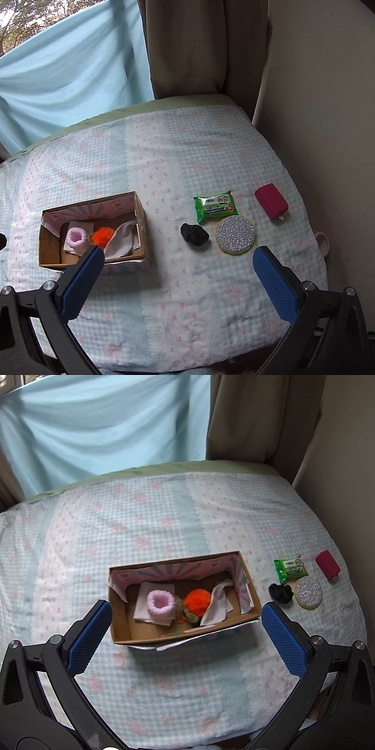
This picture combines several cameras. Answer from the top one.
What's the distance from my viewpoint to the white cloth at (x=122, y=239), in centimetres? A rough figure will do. 44 centimetres
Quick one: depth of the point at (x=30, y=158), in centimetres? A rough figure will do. 66 centimetres
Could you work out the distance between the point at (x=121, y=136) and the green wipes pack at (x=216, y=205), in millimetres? 476 millimetres
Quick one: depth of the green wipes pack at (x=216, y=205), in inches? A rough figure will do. 19 inches
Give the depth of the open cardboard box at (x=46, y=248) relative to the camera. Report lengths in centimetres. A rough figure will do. 37 centimetres
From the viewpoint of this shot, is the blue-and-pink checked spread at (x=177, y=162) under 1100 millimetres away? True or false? true
